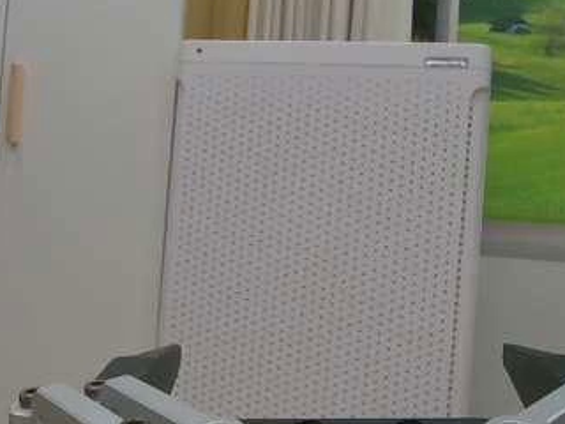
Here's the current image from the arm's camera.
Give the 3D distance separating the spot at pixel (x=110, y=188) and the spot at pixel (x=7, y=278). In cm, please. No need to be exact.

Around 29 centimeters.

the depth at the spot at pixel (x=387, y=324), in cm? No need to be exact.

Close to 115 centimeters.

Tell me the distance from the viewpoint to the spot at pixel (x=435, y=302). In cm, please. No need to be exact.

Maybe 113 centimeters.

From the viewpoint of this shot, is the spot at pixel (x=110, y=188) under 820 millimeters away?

No.

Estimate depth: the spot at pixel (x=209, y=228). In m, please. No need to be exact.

It's 1.25 meters away.

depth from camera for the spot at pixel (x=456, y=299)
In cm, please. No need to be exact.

Its depth is about 113 centimeters.

